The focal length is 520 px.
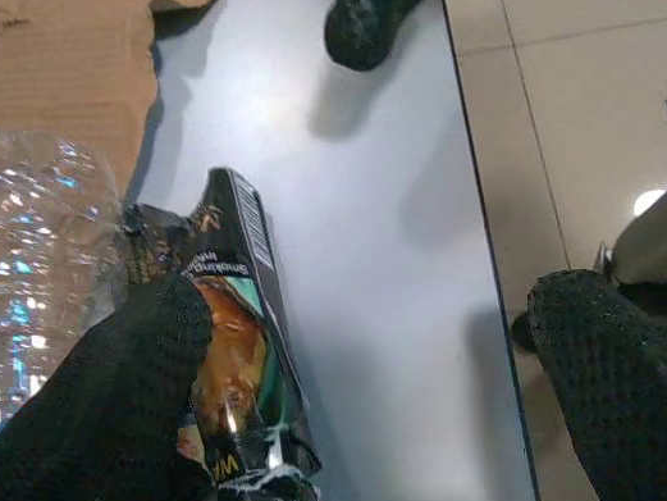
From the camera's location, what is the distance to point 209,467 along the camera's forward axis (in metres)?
0.098

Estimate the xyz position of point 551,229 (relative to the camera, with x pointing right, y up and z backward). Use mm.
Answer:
(351, 33, -840)

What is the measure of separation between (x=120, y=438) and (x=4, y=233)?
2.99 inches

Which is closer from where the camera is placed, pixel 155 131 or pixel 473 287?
pixel 473 287

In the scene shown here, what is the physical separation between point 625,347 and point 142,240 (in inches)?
4.57

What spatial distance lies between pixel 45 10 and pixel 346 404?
0.625 ft

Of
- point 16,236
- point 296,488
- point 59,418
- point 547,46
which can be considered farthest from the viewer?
point 547,46

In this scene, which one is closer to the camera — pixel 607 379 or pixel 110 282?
pixel 607 379

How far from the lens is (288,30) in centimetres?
18.4

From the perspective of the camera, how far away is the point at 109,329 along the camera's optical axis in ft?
0.250

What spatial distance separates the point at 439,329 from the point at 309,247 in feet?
0.141

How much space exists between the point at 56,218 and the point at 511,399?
0.119 meters

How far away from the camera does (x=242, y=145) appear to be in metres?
0.167

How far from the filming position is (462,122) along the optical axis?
0.158m

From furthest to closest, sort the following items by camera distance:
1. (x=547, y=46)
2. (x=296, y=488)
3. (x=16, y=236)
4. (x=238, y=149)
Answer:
(x=547, y=46) > (x=238, y=149) > (x=16, y=236) > (x=296, y=488)

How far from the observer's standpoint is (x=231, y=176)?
14.0 centimetres

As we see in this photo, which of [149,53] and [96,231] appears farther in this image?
[149,53]

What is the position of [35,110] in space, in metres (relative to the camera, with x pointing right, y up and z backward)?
(-0.107, 0.050, -0.183)

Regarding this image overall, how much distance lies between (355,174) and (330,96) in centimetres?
3.1

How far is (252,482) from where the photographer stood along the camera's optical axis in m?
0.091

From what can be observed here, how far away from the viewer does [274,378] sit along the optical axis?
0.358 feet

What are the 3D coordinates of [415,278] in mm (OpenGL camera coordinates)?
(22, -8, -141)

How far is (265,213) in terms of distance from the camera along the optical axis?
0.155 m
